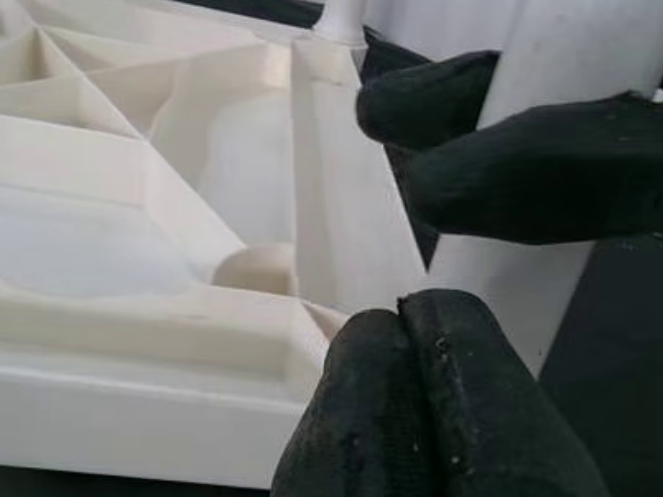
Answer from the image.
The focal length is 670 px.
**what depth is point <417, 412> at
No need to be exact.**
approx. 7cm

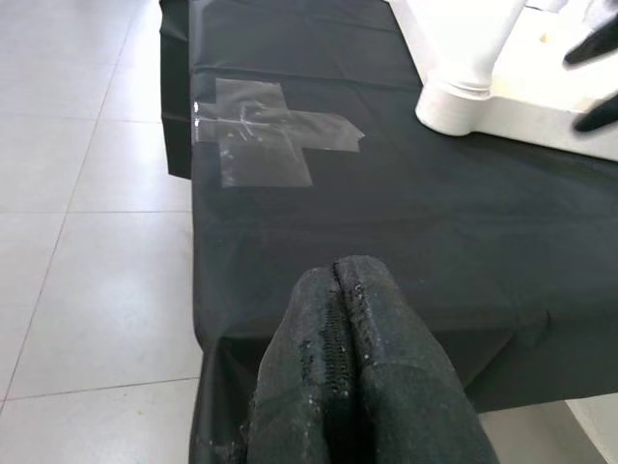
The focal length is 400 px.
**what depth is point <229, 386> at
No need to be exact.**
approx. 19cm

